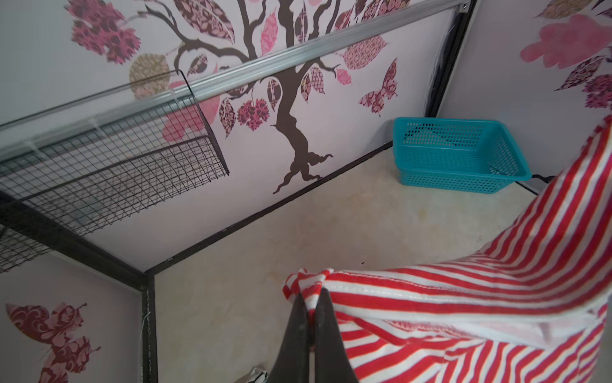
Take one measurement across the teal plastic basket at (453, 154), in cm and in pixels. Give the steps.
True size ≈ 23.9 cm
Opposite edges: (460, 190), (463, 120)
Apparent size = √((463 − 460)² + (190 − 120)²) = 70 px
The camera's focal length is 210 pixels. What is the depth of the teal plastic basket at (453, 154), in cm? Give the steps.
Distance from the camera = focal length × true size / apparent size = 210 × 23.9 / 70 = 71.7 cm
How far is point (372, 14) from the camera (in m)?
0.572
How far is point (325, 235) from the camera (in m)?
0.653
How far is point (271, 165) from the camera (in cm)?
68.6
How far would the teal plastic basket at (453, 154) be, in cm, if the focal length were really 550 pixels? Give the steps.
Distance from the camera = focal length × true size / apparent size = 550 × 23.9 / 70 = 187.8 cm
